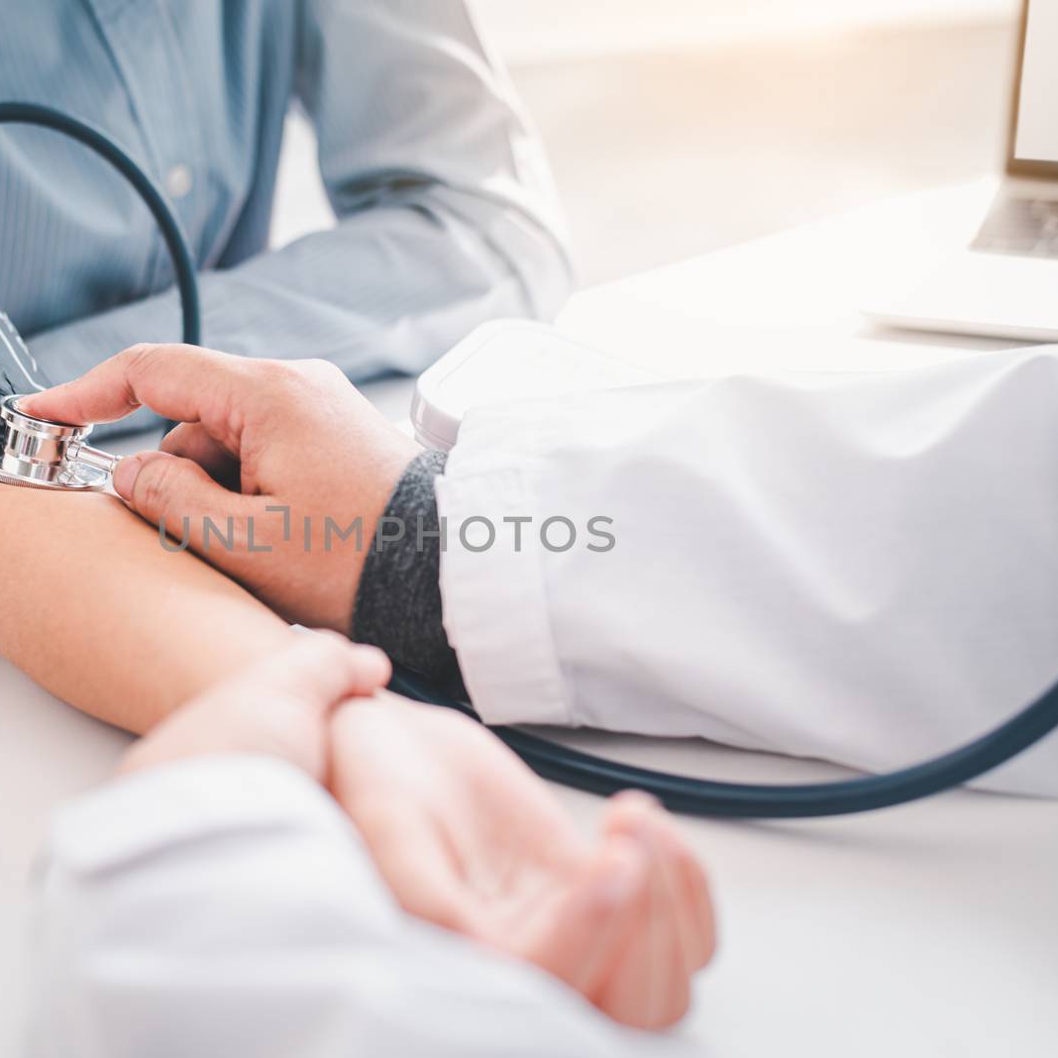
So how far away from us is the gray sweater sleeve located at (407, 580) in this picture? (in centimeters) Depth: 45.8 centimeters.
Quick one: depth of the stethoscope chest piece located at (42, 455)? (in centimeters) Depth: 51.5 centimeters.
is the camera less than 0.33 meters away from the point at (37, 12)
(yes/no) No.
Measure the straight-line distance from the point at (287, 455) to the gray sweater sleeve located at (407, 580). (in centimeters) Close to 5.6 centimeters.
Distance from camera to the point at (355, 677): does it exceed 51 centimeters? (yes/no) No.
